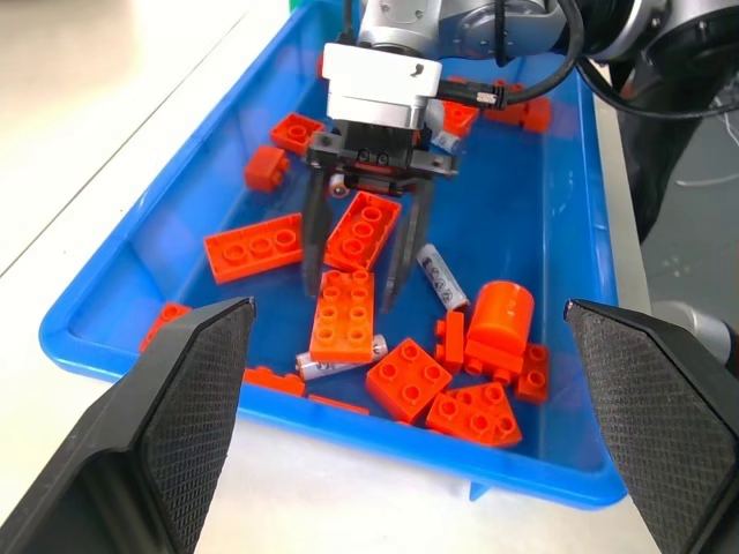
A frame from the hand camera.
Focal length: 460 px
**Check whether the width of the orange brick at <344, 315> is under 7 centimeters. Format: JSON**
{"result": true}

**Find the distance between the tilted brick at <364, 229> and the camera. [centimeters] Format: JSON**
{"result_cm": 27.6}

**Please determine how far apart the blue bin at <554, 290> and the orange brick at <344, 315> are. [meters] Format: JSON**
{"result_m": 0.118}

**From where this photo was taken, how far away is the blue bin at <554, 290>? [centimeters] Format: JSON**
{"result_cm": 25.2}

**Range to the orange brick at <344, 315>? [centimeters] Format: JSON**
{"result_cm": 22.9}

